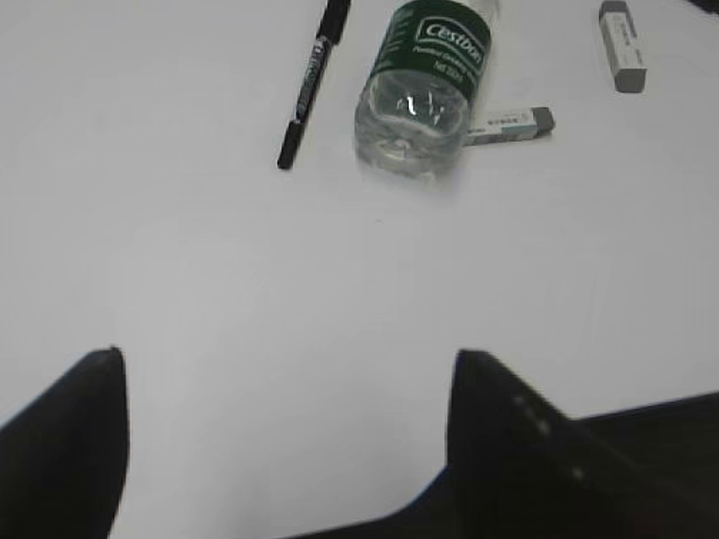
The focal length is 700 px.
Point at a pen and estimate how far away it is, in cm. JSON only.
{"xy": [329, 36], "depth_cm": 42.9}
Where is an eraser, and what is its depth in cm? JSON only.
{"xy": [618, 29], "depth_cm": 43.1}
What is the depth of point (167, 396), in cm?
33.2
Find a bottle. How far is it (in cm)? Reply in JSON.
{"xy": [418, 97], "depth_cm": 35.3}
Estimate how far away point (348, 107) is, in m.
0.41
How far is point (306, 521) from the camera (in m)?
0.31
